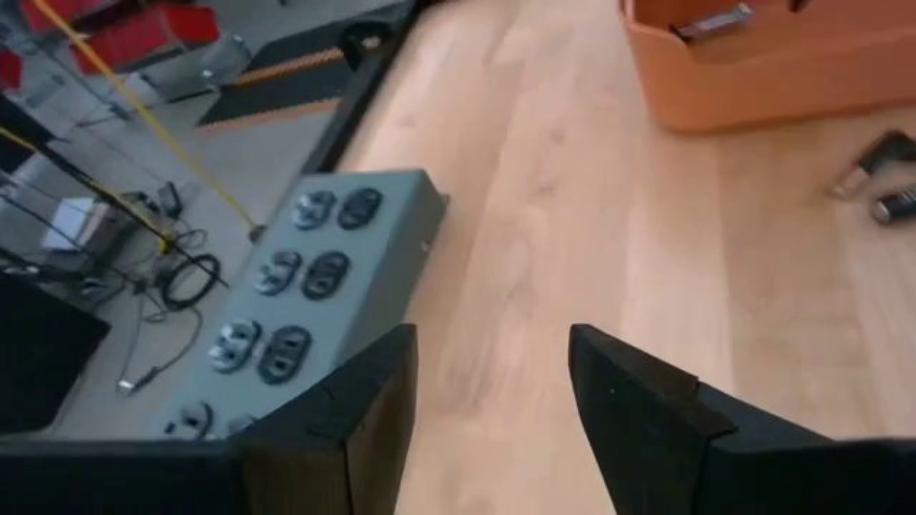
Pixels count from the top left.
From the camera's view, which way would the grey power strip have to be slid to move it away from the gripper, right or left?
left

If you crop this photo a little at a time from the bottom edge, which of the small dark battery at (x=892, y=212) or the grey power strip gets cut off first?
the grey power strip

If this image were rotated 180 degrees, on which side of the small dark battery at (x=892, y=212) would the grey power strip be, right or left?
right

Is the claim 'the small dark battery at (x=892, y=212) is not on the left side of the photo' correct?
yes

